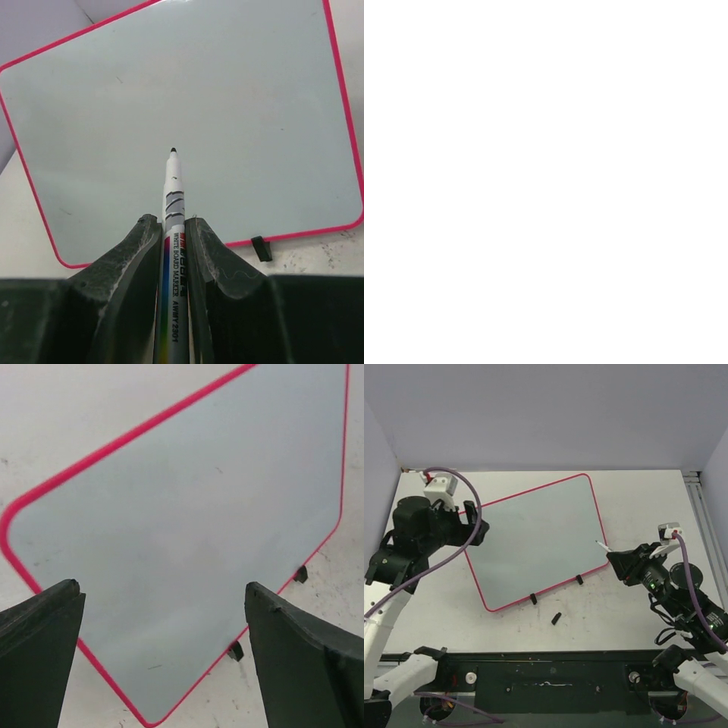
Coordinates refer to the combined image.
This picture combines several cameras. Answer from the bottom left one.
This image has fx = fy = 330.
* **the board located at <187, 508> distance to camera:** 280 millimetres
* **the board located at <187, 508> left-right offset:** Right 16 millimetres
